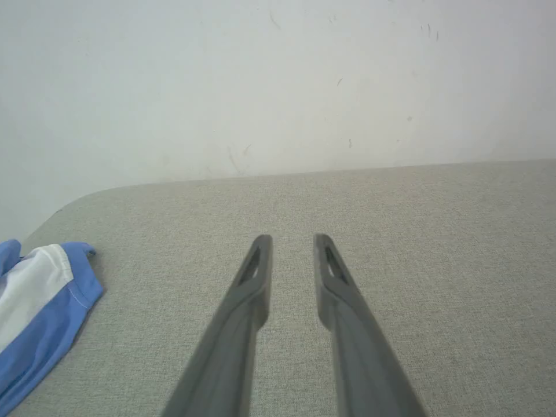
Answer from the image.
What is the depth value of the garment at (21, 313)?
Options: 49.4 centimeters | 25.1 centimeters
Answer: 25.1 centimeters
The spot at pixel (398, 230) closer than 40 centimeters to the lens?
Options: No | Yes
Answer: Yes
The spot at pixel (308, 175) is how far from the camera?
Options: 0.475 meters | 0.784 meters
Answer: 0.475 meters
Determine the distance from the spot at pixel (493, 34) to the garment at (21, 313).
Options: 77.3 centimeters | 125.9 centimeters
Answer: 77.3 centimeters
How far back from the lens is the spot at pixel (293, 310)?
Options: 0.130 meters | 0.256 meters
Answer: 0.256 meters
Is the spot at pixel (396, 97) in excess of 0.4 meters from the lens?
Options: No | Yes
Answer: Yes
